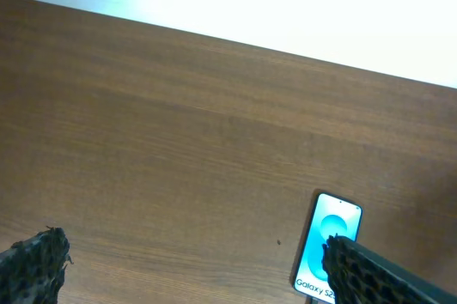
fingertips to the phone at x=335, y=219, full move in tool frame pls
right by 21.7 centimeters / down by 22.7 centimeters / forward by 28.5 centimeters

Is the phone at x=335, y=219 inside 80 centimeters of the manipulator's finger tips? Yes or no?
yes

